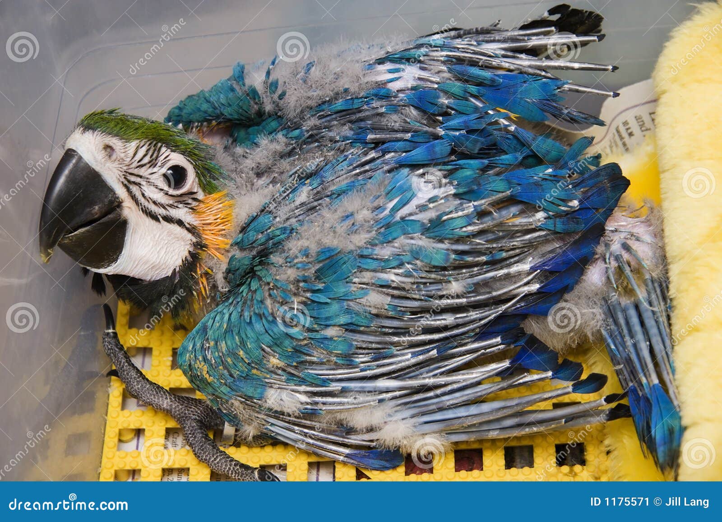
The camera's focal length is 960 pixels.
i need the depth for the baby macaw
Close to 511 millimeters.

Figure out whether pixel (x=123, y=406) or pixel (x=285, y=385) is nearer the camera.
It's pixel (x=285, y=385).

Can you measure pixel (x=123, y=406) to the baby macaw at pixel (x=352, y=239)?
I get 218 millimeters.

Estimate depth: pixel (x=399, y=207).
Close to 512 millimeters.

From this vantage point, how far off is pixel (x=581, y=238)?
That's 526 millimeters.

